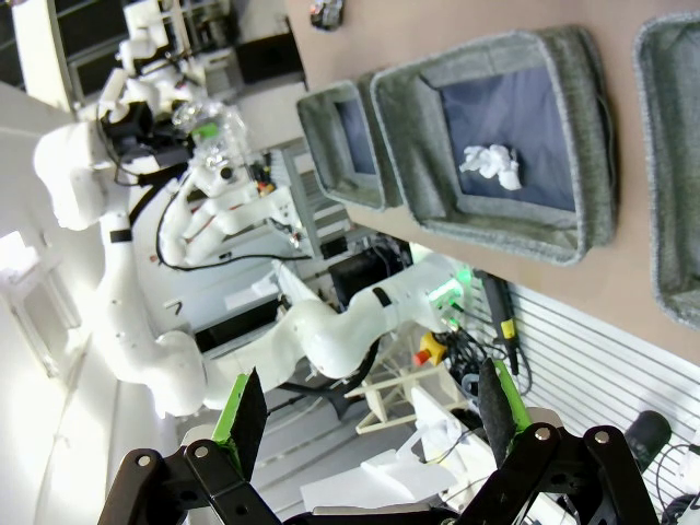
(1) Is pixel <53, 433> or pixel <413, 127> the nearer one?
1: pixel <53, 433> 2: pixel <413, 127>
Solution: 2
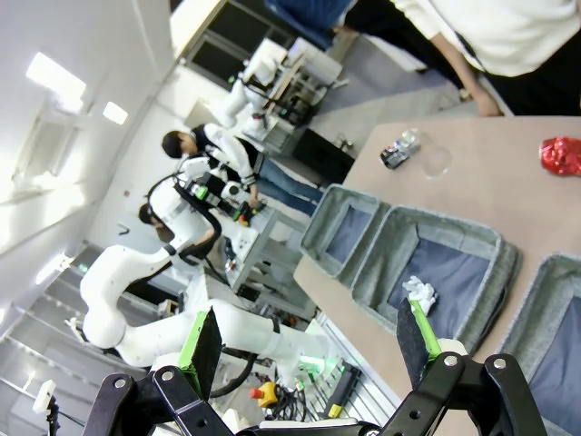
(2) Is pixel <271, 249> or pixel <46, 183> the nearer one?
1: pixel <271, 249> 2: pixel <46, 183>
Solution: 1
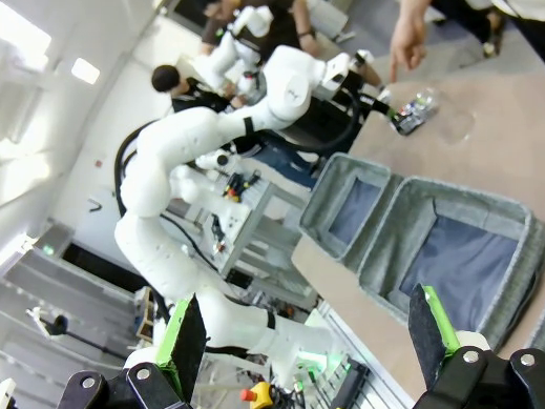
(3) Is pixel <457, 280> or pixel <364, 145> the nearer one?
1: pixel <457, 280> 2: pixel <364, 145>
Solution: 1
